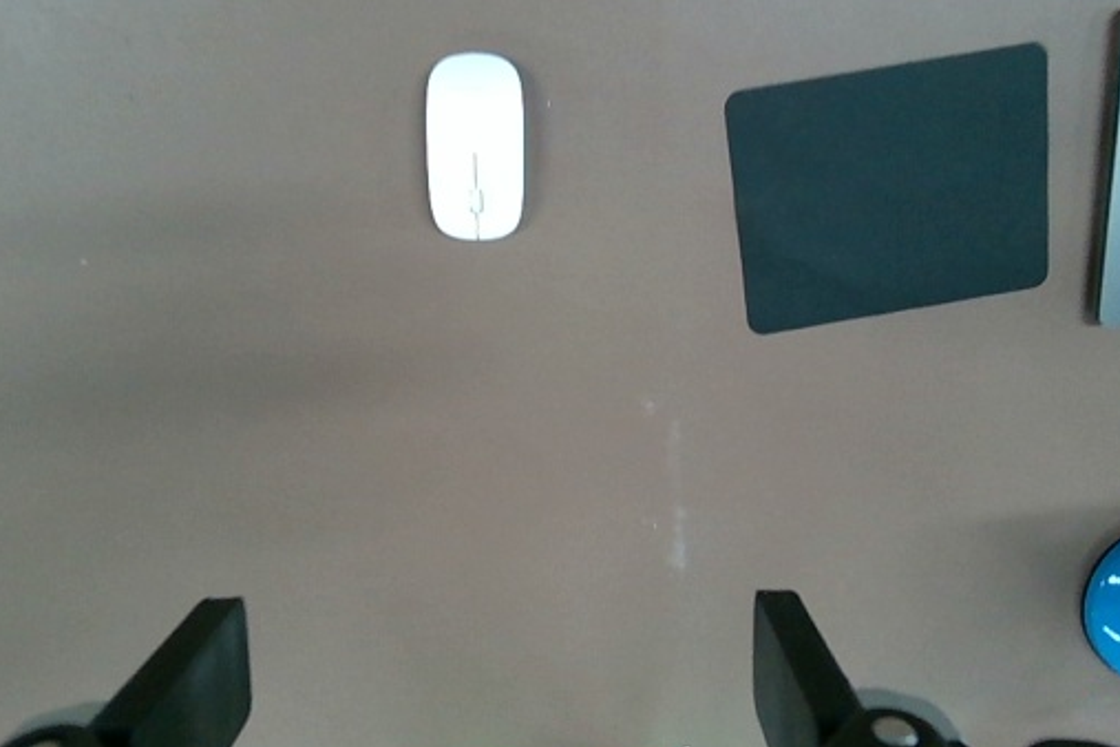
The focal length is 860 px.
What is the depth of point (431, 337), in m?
0.564
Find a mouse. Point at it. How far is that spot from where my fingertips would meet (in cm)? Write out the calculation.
Where the fingertips would meet: at (505, 609), depth ≈ 16.4 cm
Mouse: at (478, 144), depth ≈ 51.1 cm
Forward = object depth - fingertip depth = 51.1 - 16.4 = 34.7 cm
Right of the fingertips ≈ -3.8 cm
Down from the fingertips ≈ -14.6 cm
Distance = sqrt(forward^2 + right^2 + down^2) = sqrt(34.7^2 + (-3.8)^2 + (-14.6)^2) = 37.8 cm
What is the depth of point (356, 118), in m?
0.522
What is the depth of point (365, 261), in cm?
54.7
